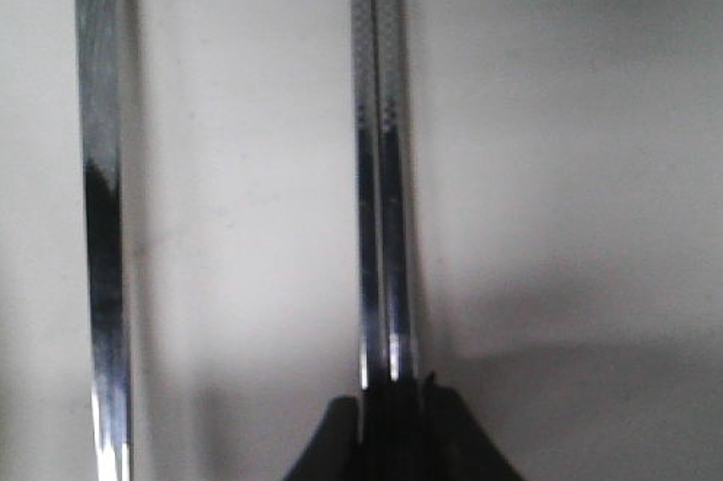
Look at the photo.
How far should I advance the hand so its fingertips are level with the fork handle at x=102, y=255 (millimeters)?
25 mm.
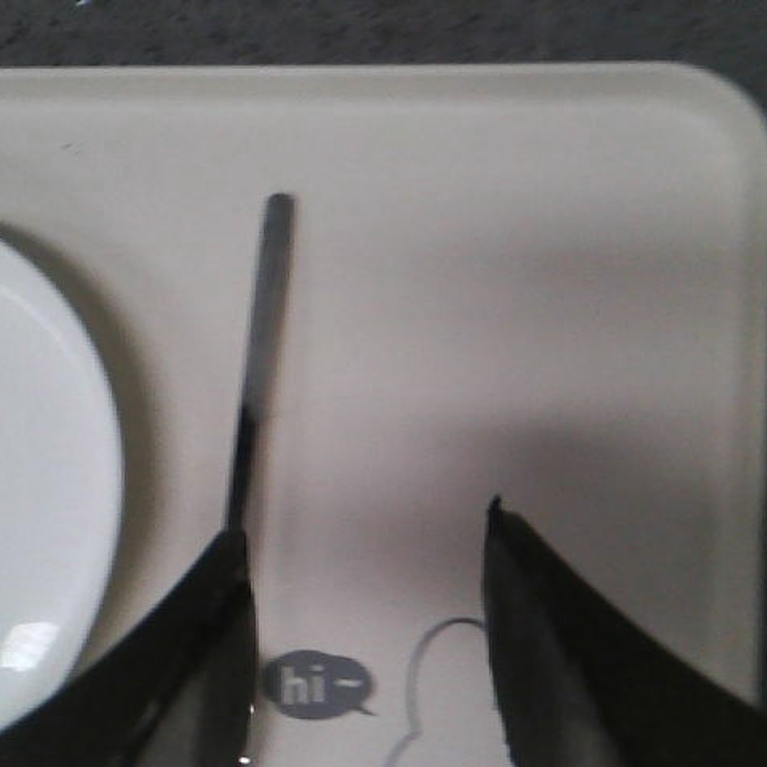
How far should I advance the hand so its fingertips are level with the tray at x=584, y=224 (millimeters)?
136 mm.
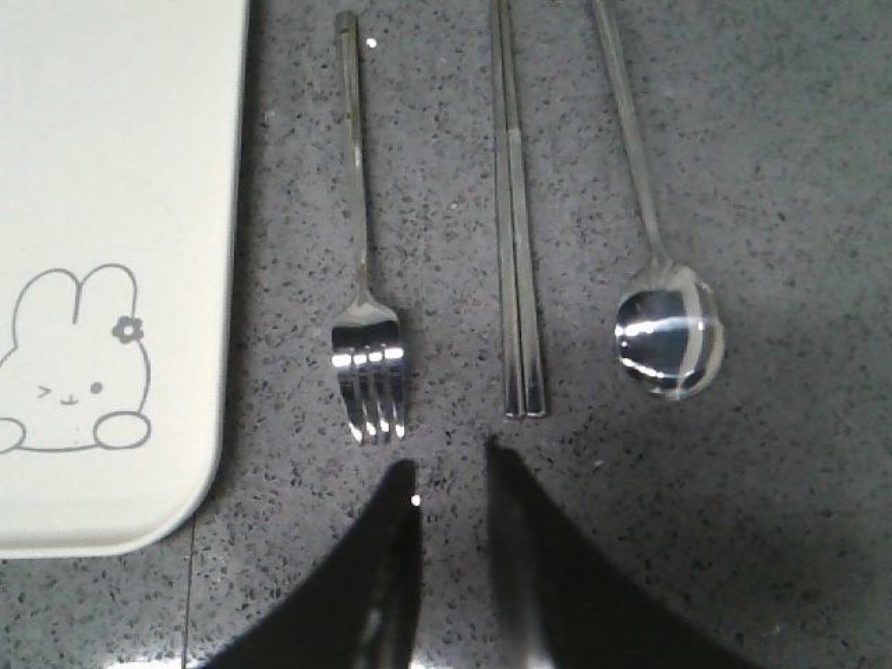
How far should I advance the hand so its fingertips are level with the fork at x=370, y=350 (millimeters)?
120 mm.
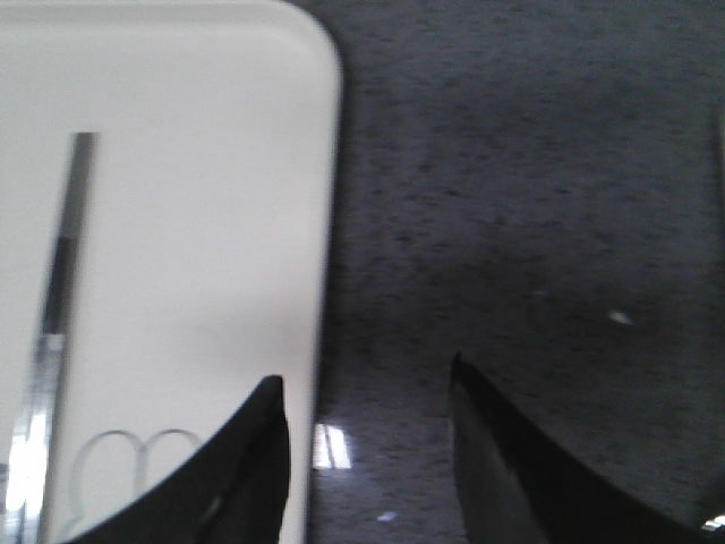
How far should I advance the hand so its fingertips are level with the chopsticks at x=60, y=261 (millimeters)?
98 mm.
